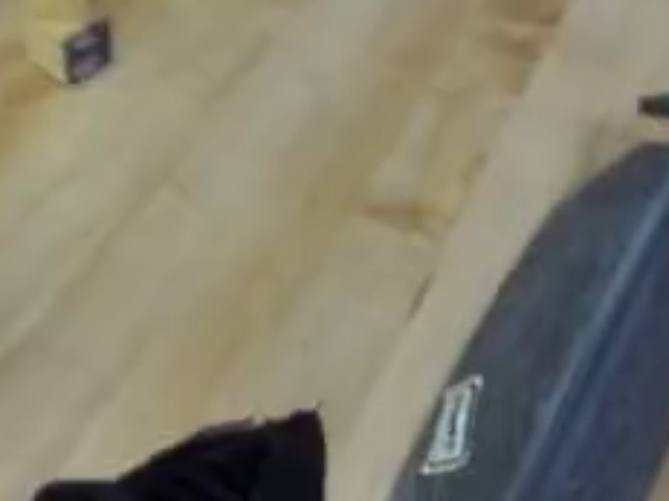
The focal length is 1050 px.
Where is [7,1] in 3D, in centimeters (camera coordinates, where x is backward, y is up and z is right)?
(-56.6, 12.9, -17.1)

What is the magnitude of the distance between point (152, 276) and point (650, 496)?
0.23 m

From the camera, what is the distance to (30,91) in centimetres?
52.4

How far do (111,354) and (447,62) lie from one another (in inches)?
10.01

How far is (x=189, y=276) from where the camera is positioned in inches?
18.06

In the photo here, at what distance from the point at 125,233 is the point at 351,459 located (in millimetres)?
148

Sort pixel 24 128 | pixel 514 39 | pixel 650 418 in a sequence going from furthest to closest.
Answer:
pixel 514 39
pixel 24 128
pixel 650 418

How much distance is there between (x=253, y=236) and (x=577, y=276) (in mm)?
162

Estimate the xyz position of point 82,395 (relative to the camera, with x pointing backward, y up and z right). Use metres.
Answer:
(-0.412, -0.057, -0.100)

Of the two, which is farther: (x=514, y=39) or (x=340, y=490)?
(x=514, y=39)

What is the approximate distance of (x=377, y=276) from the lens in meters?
0.47

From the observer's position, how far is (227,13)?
582mm

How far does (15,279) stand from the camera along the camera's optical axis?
447 mm

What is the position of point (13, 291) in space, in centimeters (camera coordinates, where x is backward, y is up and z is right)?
(-44.3, -1.7, -13.5)

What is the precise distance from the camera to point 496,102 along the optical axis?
21.96 inches

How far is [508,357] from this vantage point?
1.167ft

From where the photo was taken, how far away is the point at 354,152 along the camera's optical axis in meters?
0.52

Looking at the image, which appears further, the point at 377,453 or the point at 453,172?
the point at 453,172

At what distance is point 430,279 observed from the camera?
47.3 cm

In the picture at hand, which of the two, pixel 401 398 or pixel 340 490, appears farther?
pixel 401 398

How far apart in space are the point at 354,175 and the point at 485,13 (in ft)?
0.51

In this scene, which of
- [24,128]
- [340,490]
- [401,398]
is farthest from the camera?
[24,128]
